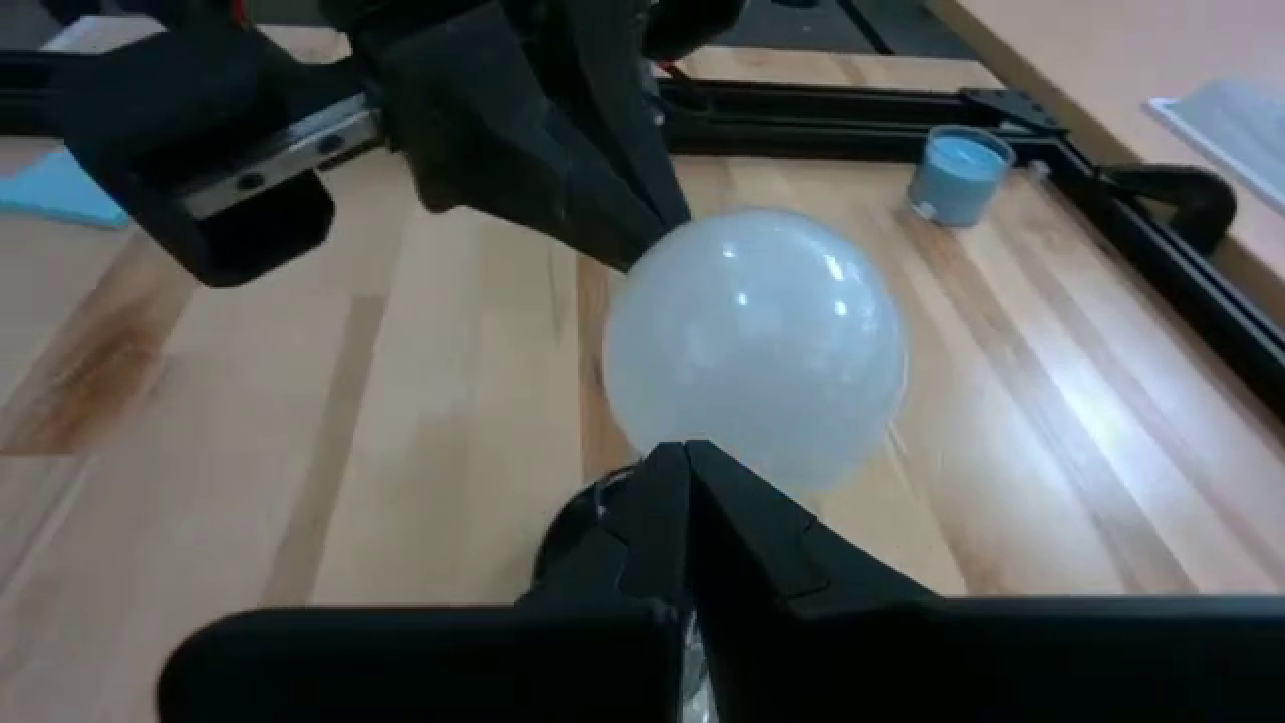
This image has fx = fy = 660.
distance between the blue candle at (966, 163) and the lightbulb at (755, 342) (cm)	33.5
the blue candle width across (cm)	4.6
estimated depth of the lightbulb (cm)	12.2
